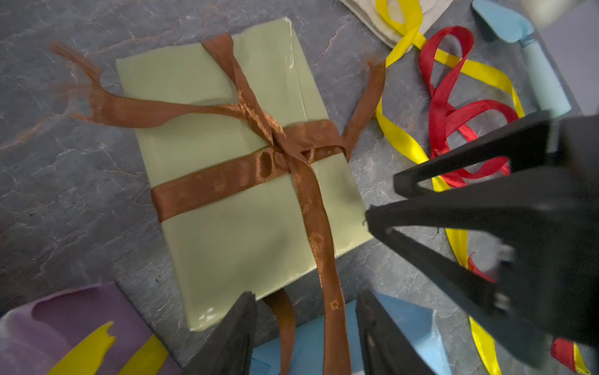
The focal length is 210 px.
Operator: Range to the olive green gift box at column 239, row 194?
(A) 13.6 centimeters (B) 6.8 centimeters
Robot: A
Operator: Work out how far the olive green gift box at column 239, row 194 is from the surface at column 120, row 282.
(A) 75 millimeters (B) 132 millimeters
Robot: B
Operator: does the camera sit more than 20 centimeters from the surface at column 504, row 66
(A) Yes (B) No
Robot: A
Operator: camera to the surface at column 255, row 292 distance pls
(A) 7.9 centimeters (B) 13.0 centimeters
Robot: B
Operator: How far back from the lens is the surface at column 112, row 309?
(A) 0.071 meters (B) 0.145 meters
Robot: B
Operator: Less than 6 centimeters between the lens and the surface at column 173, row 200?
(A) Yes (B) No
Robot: B
